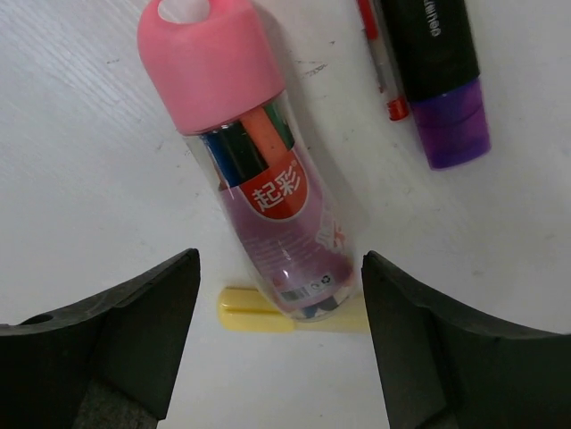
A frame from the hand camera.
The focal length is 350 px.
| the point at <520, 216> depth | 17.4 centimeters |
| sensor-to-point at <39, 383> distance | 5.7 centimeters |
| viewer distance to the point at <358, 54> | 13.7 centimeters |
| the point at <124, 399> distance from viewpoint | 8.3 centimeters |
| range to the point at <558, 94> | 14.2 centimeters |
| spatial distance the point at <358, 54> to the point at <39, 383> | 13.8 centimeters |
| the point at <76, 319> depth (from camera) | 7.4 centimeters |
